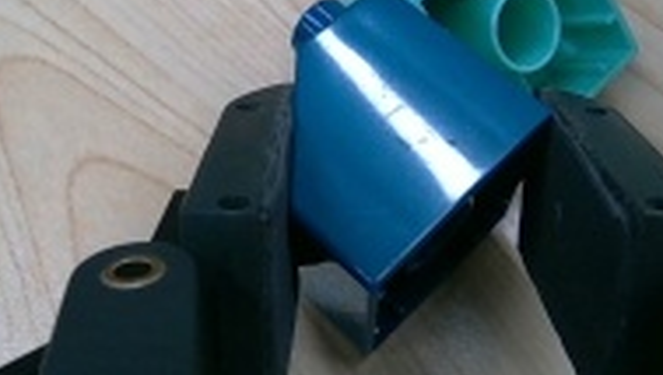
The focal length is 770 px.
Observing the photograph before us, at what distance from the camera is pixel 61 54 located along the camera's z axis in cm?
14.2

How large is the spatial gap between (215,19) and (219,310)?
8.1cm

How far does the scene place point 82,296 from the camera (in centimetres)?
6.7

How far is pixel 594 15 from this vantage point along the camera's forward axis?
0.100 metres

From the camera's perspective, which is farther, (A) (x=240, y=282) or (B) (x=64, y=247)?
(B) (x=64, y=247)

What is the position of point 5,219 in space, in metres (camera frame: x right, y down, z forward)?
(-0.054, 0.005, 0.127)

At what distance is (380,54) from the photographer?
0.268ft

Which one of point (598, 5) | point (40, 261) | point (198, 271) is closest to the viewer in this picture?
point (198, 271)

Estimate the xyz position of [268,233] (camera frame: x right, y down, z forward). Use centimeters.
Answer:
(-0.6, 0.4, 7.2)

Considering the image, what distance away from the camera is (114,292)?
6.7 cm

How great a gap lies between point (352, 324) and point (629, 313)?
0.030 metres

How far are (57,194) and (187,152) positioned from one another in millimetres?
22

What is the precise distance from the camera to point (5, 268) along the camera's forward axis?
0.124 meters

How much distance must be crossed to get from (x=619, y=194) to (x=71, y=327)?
0.051 m

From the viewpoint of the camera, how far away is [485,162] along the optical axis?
0.246 ft

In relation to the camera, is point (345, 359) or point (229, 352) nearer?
point (229, 352)

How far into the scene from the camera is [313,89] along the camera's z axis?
0.082 m

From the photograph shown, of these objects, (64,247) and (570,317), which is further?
(64,247)

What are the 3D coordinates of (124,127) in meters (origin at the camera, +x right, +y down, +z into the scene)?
(-0.036, -0.011, 0.133)

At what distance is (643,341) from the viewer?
0.074 m

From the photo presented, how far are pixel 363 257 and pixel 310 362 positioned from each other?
0.043 meters

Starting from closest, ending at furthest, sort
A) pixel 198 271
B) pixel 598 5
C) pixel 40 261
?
pixel 198 271 < pixel 598 5 < pixel 40 261

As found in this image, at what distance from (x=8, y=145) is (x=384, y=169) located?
0.279ft
